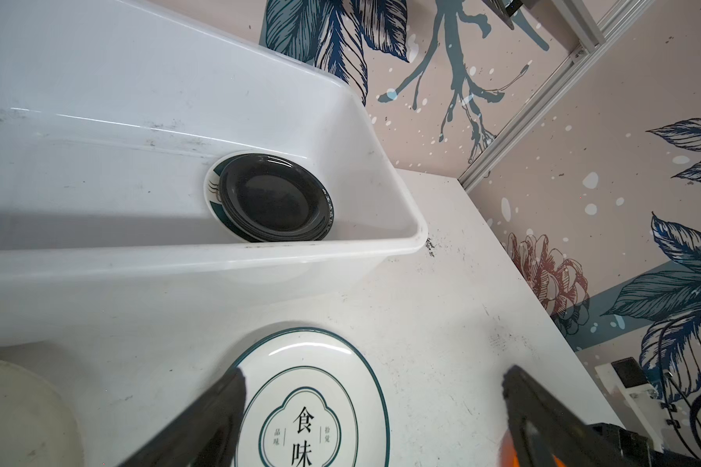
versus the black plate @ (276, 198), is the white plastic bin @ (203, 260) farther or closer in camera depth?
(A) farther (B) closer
B
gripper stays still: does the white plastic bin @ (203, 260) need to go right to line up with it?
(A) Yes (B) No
A
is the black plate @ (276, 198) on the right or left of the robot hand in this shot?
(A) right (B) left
B
